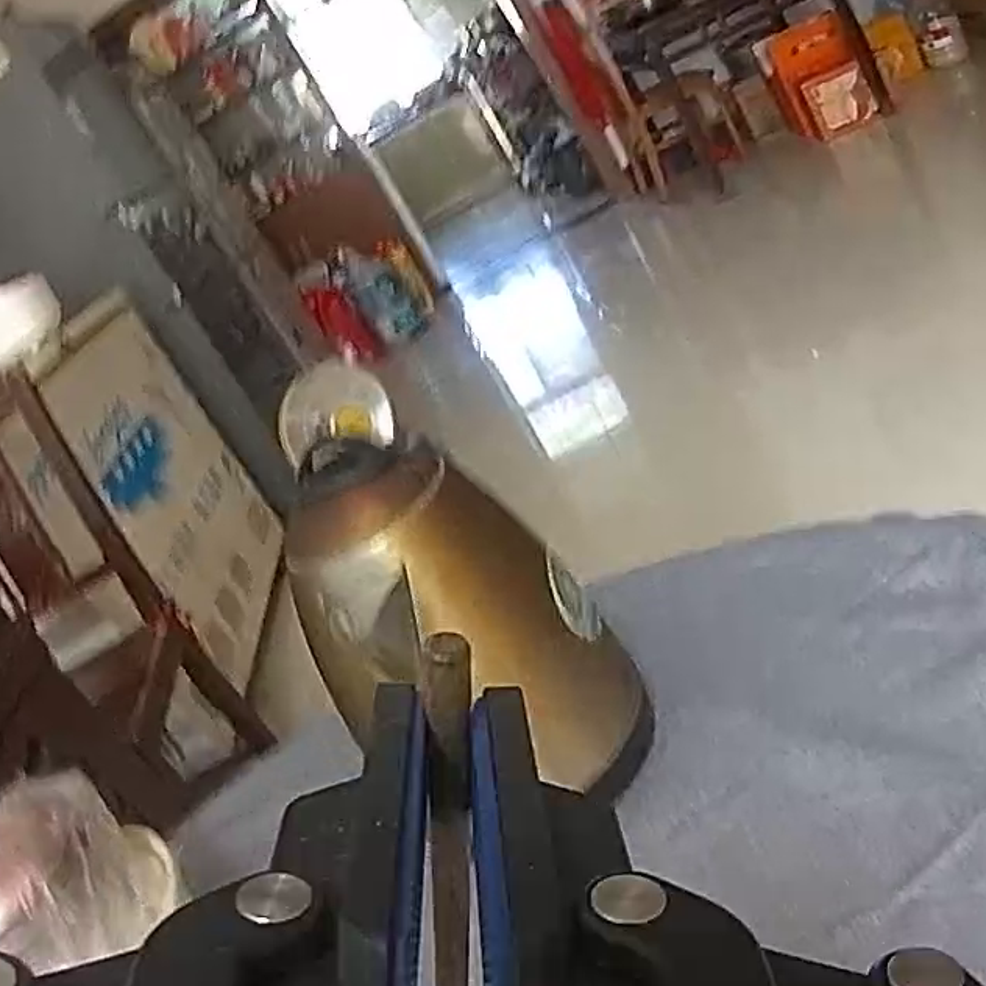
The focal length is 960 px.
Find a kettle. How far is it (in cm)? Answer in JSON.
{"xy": [401, 553], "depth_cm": 43.6}
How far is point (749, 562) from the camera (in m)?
0.592
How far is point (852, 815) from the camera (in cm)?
38.7
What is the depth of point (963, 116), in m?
2.937
